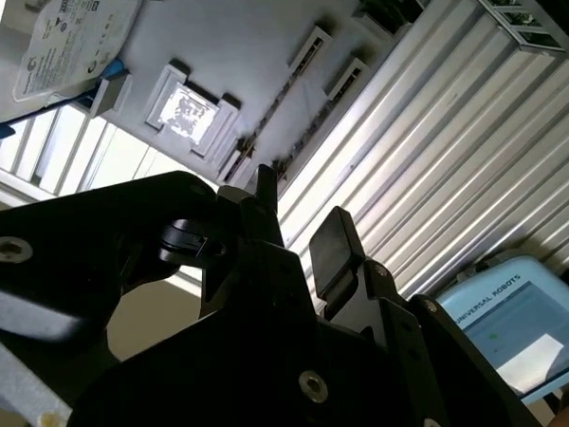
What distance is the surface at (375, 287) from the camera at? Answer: About 10.9 centimetres
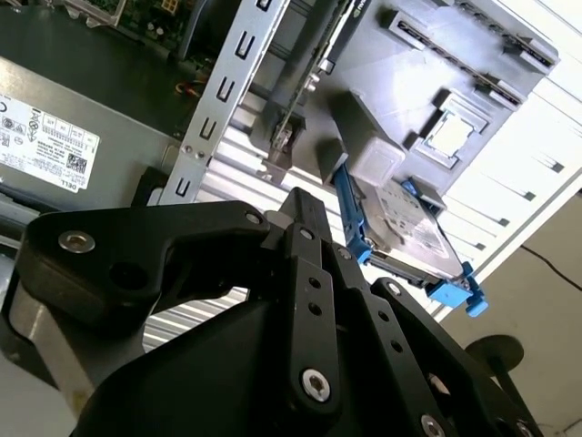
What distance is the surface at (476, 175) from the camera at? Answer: About 38.8 centimetres
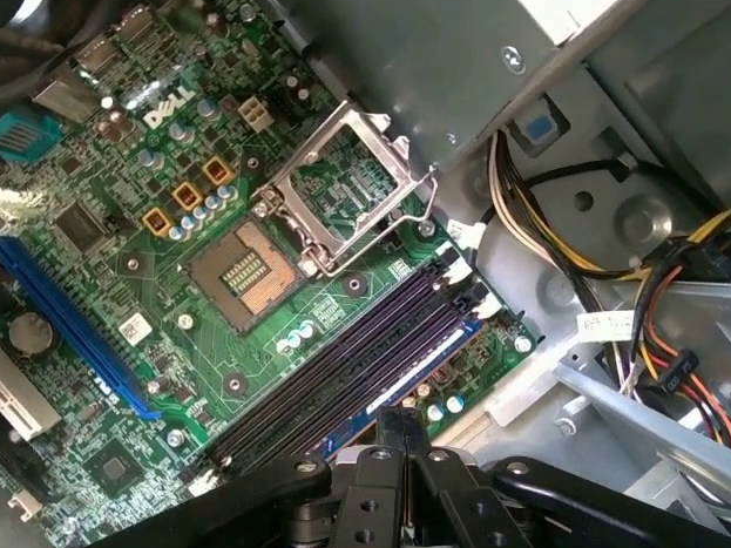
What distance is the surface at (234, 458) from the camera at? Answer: About 21.6 centimetres
